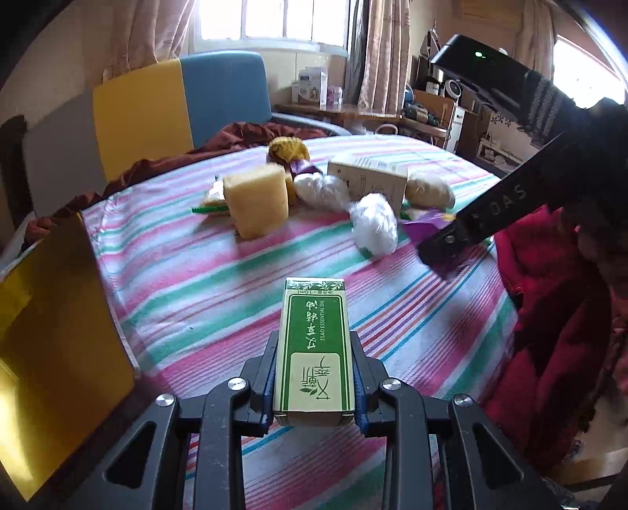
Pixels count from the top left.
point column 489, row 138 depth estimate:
68.2 inches.
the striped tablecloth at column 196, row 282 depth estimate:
7.2 inches.
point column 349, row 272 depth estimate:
7.9 inches.
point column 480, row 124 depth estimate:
69.4 inches.
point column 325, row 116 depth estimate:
35.9 inches.
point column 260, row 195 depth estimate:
7.9 inches.
